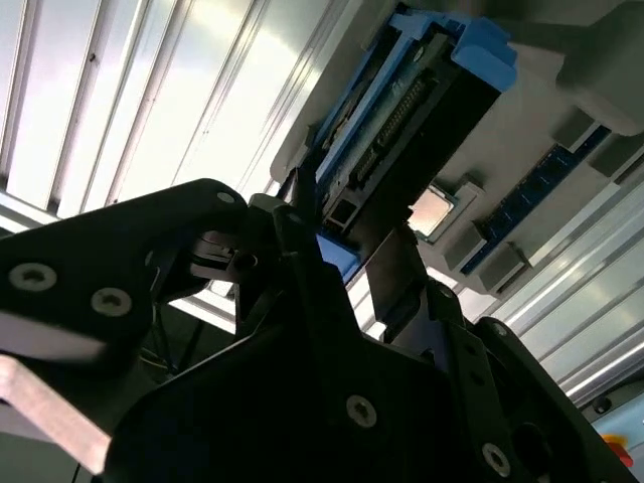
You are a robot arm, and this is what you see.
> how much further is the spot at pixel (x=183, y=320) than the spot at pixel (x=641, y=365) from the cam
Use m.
1.022
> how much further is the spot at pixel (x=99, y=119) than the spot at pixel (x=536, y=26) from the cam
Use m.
0.118
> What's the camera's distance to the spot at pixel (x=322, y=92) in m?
0.256
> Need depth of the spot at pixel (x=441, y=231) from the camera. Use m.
0.292
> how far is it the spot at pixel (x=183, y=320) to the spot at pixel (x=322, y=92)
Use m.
1.290
